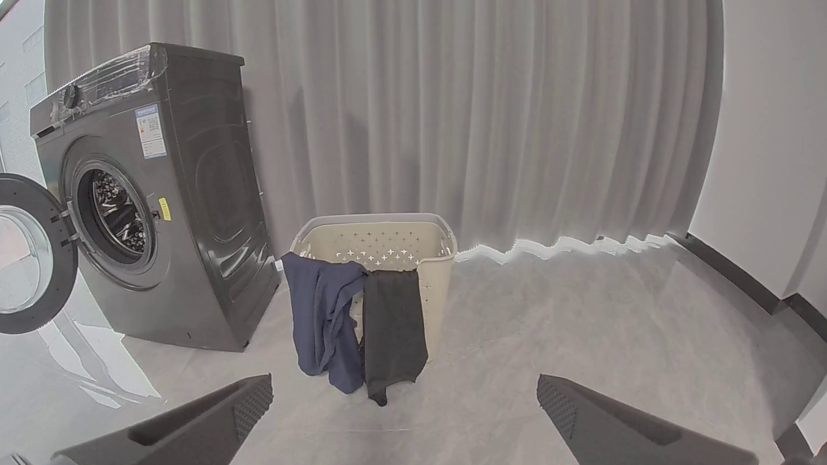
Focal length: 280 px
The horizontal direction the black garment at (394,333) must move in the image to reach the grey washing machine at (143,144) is left.
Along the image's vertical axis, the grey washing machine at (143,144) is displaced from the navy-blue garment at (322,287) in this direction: up.
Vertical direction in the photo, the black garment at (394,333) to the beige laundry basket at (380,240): up.
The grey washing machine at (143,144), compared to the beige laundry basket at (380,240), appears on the left side in the image.
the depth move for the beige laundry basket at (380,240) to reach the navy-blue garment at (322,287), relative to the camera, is closer
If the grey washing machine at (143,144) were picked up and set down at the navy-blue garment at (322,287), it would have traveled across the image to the right.
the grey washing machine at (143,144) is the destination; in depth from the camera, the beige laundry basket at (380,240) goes closer
